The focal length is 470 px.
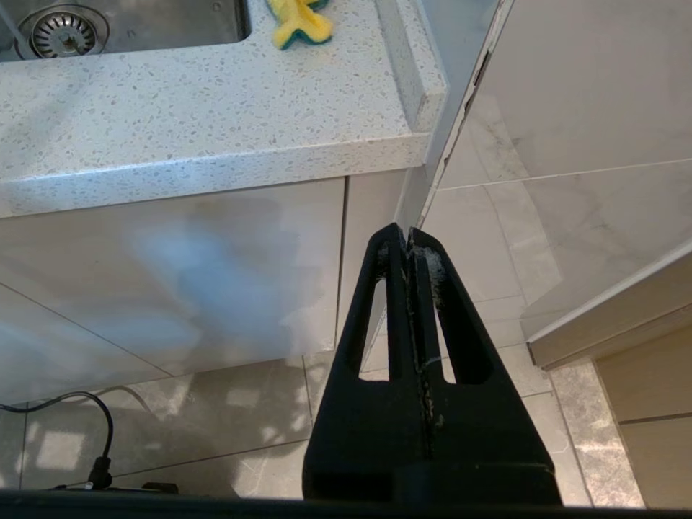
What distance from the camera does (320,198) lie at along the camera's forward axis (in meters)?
0.376

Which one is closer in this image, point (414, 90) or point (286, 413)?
point (414, 90)

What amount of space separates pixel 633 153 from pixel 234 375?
0.844 m

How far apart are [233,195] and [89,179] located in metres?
0.096

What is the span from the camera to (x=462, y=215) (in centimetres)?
37.9

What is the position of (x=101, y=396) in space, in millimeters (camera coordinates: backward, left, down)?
(-993, 509, 287)

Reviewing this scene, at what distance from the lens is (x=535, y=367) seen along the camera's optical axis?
910 millimetres

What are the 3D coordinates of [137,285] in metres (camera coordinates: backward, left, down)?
(-0.502, 0.220, 0.027)

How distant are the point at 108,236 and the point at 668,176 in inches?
18.00

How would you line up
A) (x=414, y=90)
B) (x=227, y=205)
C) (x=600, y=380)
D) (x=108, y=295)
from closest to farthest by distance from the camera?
(x=414, y=90) < (x=227, y=205) < (x=108, y=295) < (x=600, y=380)

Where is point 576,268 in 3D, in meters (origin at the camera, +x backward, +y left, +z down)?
(-0.545, -0.273, 0.011)

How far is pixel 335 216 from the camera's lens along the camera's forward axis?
1.357 feet

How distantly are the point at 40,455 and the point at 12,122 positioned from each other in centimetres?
96.6

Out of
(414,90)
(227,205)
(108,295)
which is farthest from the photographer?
(108,295)

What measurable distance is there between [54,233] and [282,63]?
227 mm

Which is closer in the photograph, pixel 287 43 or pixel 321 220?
pixel 287 43

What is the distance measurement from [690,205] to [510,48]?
0.318m

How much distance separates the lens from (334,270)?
0.548 metres

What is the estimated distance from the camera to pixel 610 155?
0.324 meters

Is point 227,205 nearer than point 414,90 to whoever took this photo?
No

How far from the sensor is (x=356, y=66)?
31.0 centimetres

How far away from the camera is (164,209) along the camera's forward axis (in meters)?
0.354

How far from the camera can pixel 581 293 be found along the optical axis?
2.128 feet
